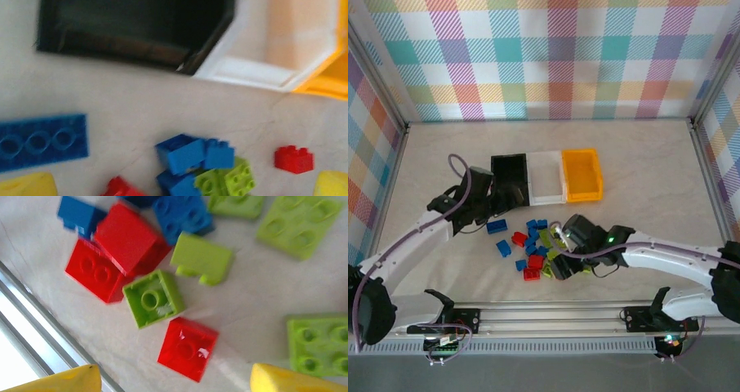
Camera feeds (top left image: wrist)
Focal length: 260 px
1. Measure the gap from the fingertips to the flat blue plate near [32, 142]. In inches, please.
approx 5.1 in
